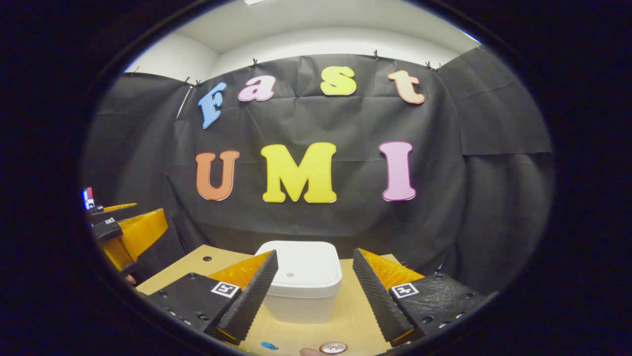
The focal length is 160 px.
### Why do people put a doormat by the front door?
It lets people wipe dirt and water off their shoes before coming inside.

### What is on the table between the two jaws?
It is a white container with rounded corners and what looks like a lid.

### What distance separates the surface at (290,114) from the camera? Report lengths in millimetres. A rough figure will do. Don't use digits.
Six hundred eighty-nine millimetres

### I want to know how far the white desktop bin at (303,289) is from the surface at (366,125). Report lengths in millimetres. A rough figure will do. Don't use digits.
Seven hundred twenty-two millimetres

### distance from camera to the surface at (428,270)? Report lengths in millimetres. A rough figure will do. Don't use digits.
Six hundred twenty millimetres

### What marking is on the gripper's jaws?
Each jaw has a small square black-and-white marker on it.

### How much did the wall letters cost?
The photo can't show that.

